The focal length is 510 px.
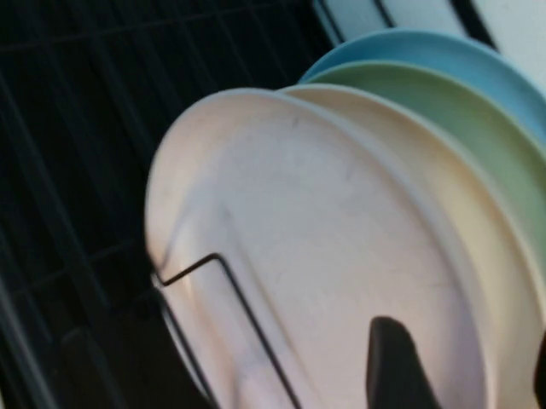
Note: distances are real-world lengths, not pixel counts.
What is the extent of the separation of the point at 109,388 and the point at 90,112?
0.560 feet

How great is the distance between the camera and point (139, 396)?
11.64 inches

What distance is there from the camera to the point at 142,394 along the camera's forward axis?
29.7 cm

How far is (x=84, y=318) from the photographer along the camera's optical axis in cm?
29.4

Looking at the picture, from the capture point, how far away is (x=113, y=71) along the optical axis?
0.350m

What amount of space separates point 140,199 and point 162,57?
110mm

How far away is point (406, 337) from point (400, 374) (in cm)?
1.3

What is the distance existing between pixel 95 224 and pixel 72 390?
95 mm

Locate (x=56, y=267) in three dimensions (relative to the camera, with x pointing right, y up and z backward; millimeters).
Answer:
(-119, -32, -295)

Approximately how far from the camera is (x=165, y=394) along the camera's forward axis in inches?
11.91

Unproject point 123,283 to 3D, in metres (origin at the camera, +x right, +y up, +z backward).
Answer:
(-0.086, -0.044, -0.311)

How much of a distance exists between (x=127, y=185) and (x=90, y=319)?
8.7 centimetres

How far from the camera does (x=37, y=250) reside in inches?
11.51

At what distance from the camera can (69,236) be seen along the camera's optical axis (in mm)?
304

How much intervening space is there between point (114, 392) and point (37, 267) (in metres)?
0.082

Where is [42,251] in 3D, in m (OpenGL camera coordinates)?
(-0.126, -0.024, -0.294)

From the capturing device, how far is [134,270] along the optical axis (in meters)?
0.316

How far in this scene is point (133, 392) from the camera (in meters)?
0.295
